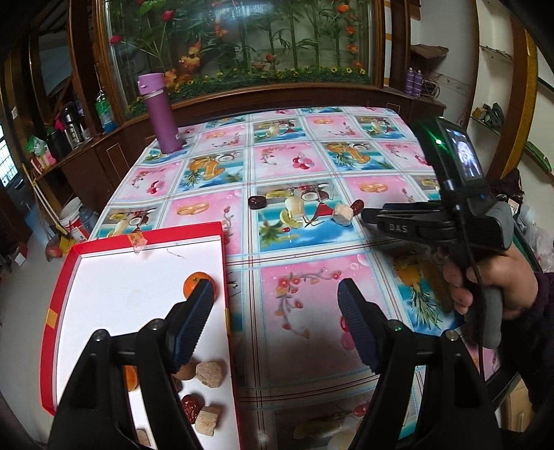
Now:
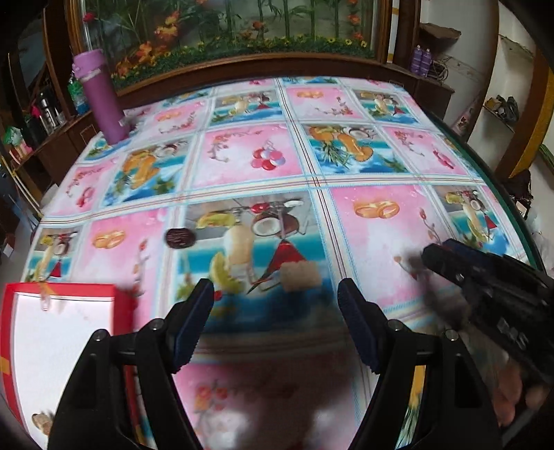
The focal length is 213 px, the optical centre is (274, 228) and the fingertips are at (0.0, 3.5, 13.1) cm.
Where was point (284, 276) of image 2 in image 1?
[324, 219]
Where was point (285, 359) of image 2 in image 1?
[331, 257]
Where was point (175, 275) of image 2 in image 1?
[256, 222]
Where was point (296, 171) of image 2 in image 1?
[322, 169]
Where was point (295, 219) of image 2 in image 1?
[326, 192]
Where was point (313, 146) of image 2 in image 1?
[331, 155]
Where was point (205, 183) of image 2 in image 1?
[264, 176]
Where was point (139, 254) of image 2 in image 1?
[225, 214]
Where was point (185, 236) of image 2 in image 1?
[262, 201]
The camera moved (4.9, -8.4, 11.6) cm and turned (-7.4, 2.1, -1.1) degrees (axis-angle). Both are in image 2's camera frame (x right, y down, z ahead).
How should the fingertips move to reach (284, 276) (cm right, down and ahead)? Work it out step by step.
Match in image 1: (324, 219)
Lens distortion: small
Corrected for the turn = (324, 219) rotated by (7.4, -2.1, 1.1) degrees = (317, 192)
Parallax in y = 192 - 276 = -84 px
Pixels from centre = 192 - 228 = -36 px
Depth = (focal length × move down - pixels from centre × move ahead) / parallax = (213 × (-8.4) - (-36) × 11.6) / (-84) = (-1789.2 - (-417.6)) / (-84) = -1371.6 / (-84) = 16.3 cm
Right of the camera = (x - centre x) × depth / focal length = (284 - 274) × 16.3 / 213 = 0.8 cm
Down from the camera = (y - centre y) × depth / focal length = (276 - 228) × 16.3 / 213 = 3.7 cm
Offset = (right, down, depth) - fingertips = (0.8, 3.7, 16.3) - (0.0, 3.5, 13.1) = (0.8, 0.2, 3.2) cm
Would closing now pinch that exact spot? no
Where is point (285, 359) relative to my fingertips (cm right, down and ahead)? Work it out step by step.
Match in image 1: (331, 257)
Lens distortion: too large to triangulate
Depth ≈ 12.3 cm
Right of the camera ≈ 0.7 cm
Down from the camera ≈ 8.8 cm
Offset = (right, down, depth) - fingertips = (0.7, 8.8, 12.3) - (0.0, 3.5, 13.1) = (0.7, 5.3, -0.8) cm
Would closing now pinch that exact spot? no
